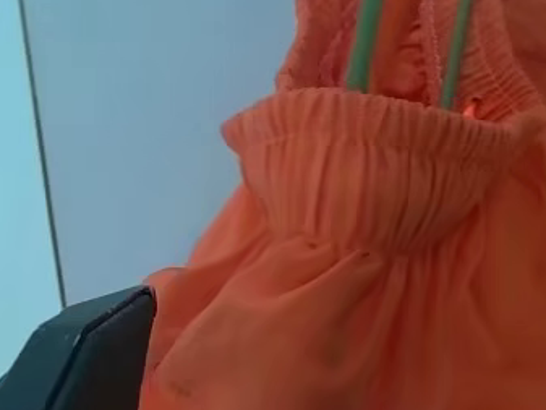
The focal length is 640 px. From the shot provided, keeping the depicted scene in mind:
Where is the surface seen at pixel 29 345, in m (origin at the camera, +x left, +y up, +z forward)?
(0.029, -0.017, 0.076)

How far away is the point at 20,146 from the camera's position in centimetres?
36.0

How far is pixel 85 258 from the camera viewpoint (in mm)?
324

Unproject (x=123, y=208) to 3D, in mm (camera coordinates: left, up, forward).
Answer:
(74, -2, 322)

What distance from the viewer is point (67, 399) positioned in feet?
0.22

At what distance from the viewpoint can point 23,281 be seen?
337 mm

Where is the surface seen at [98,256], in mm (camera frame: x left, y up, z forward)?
(87, -26, 321)

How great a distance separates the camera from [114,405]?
0.08 m

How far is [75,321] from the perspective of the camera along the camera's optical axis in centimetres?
8.1

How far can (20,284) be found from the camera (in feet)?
1.11

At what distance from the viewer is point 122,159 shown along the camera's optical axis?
329 millimetres

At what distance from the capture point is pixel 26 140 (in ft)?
1.18

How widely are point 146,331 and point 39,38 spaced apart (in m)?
0.31
